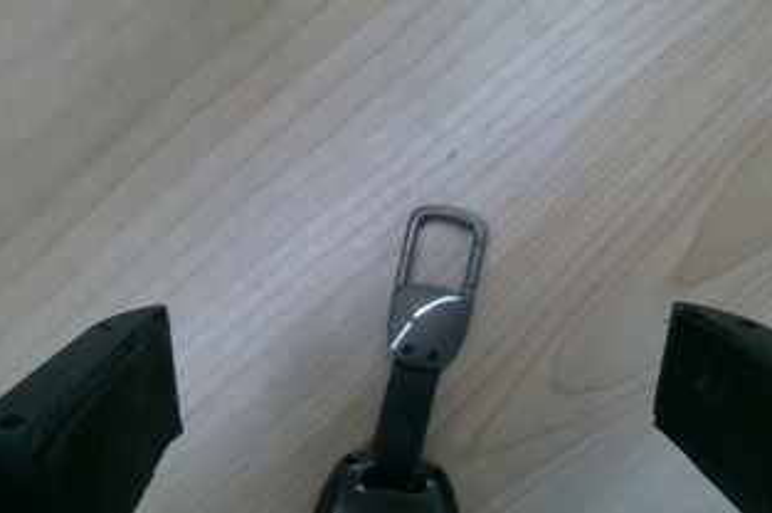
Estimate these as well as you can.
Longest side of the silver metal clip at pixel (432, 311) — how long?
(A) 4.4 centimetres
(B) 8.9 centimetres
A

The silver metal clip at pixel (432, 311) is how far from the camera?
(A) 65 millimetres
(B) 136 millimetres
B

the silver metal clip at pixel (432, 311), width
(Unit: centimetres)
2.0 centimetres

